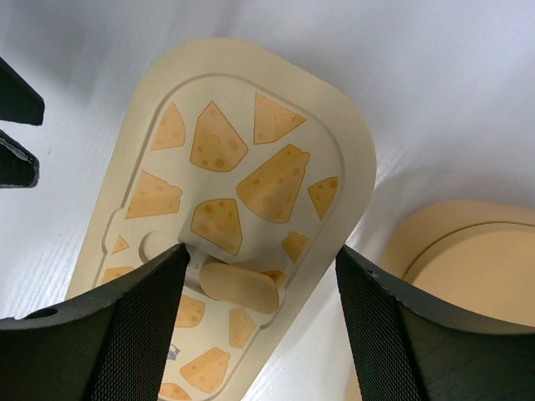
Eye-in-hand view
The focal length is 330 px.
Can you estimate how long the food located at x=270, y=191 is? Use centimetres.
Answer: around 2.9 centimetres
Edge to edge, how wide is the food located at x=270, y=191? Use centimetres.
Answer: around 1.9 centimetres
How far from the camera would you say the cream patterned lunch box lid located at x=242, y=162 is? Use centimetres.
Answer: around 12.8 centimetres
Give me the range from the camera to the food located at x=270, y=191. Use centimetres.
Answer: around 13.1 centimetres
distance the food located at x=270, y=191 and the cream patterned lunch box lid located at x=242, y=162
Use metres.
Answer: around 0.016 metres
